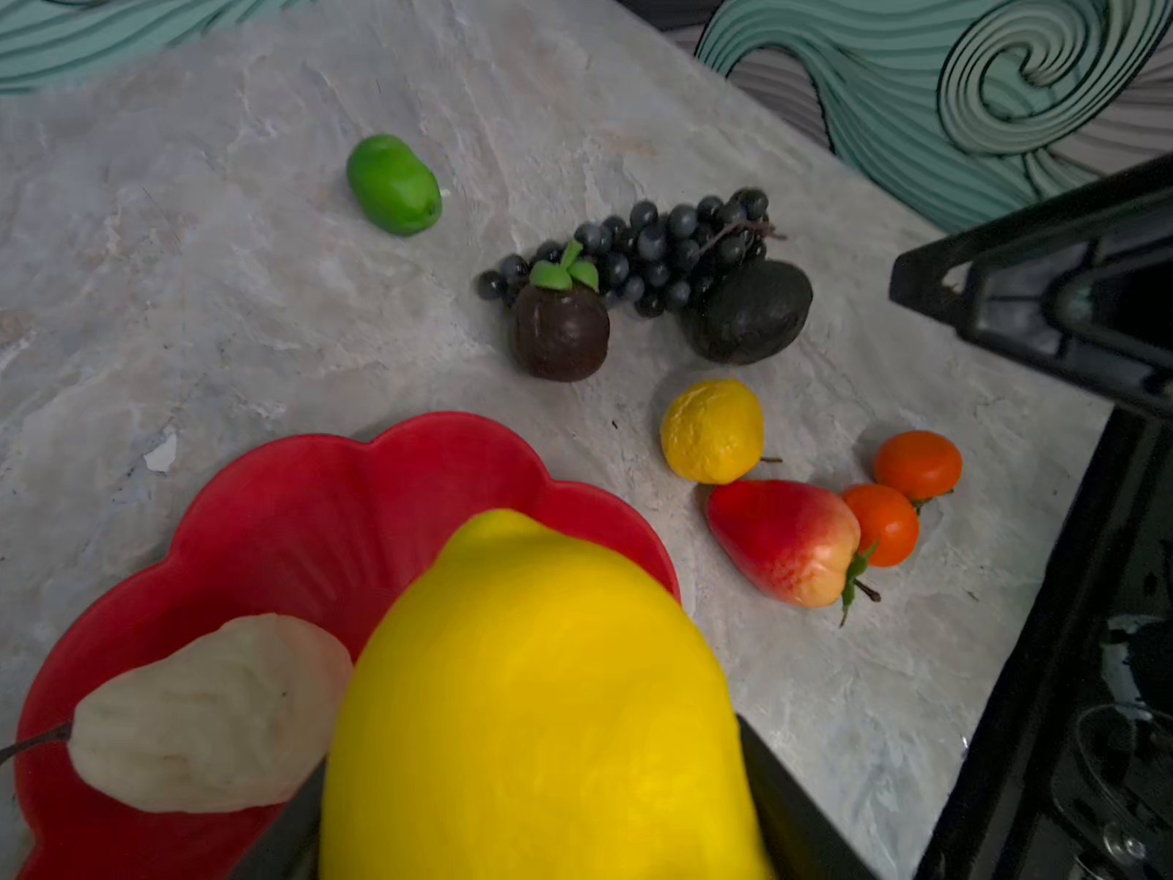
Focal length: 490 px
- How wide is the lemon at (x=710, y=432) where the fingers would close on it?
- 2.1 inches
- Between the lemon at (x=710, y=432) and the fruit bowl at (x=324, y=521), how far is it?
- 7.7 inches
